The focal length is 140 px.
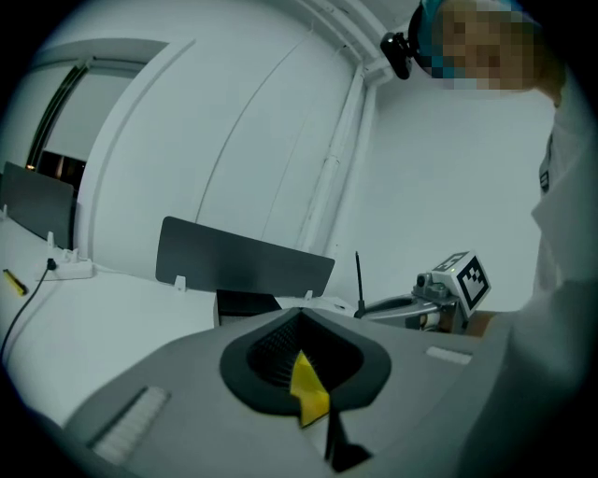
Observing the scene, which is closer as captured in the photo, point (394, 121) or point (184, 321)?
point (184, 321)

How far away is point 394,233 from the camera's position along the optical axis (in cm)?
78.1

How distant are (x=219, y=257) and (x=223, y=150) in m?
0.441

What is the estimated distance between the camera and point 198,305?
0.379 metres

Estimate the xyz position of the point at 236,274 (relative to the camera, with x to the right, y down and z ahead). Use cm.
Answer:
(-24.3, 14.3, 51.3)

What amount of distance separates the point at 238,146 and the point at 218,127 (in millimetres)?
124

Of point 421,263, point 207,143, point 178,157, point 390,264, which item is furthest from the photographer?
point 390,264

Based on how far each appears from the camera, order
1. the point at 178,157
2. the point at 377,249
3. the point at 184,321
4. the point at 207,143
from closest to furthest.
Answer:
the point at 184,321 < the point at 178,157 < the point at 207,143 < the point at 377,249

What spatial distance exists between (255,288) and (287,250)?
0.215 meters

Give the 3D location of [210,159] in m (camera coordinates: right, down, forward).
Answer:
(-0.363, -0.325, 0.478)

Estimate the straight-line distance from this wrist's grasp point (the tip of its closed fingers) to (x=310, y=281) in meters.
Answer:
0.643

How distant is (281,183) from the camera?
2.200 ft

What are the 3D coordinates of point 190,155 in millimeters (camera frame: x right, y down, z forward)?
(-433, -330, 429)

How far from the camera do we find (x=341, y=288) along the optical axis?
3.060 feet

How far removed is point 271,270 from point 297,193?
0.415 metres

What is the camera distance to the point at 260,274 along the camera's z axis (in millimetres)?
565

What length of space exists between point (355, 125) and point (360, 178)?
44.0 cm

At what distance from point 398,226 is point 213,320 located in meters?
1.025

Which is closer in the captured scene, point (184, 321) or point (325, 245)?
point (184, 321)

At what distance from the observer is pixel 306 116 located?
65.8cm

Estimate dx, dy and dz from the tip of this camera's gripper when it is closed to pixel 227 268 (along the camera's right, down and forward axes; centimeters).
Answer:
(-27.7, 6.0, 37.8)

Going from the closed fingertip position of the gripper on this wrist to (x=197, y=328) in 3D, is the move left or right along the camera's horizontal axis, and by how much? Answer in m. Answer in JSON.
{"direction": "left", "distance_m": 0.282}

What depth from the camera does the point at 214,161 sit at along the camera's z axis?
0.487 m

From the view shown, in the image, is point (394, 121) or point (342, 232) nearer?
point (342, 232)

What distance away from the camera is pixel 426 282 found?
167mm

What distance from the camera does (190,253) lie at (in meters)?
0.408

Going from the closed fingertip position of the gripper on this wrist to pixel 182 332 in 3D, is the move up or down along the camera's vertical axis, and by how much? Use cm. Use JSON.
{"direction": "down", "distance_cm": 18.5}
